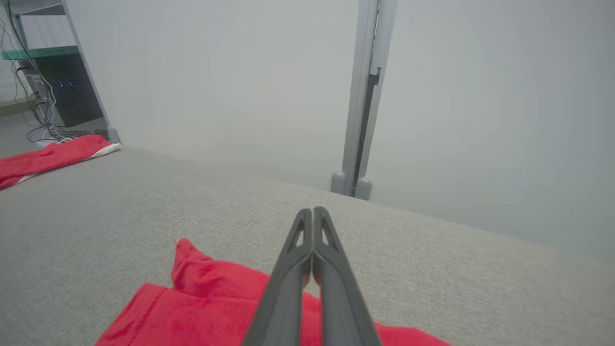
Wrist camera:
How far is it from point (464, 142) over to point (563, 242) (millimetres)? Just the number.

320

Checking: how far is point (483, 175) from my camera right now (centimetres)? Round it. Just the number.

51

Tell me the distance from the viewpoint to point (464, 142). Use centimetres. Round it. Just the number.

49

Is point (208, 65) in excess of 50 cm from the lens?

yes

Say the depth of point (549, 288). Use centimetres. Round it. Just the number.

21

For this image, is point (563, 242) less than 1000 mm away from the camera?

yes

